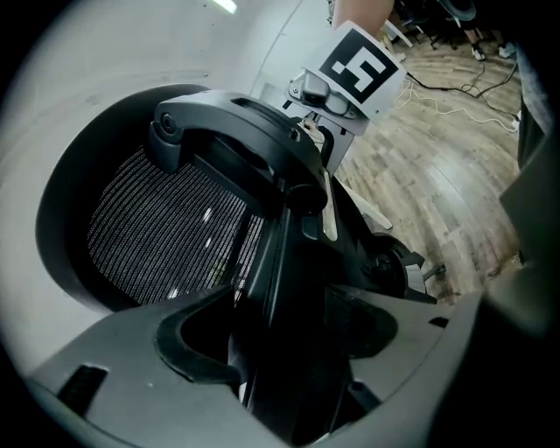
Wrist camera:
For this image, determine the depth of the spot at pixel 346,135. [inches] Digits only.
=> 6.0
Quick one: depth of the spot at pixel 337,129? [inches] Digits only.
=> 5.8
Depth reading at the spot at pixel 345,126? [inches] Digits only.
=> 5.6
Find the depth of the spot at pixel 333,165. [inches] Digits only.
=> 6.9
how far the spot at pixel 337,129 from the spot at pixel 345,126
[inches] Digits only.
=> 0.5
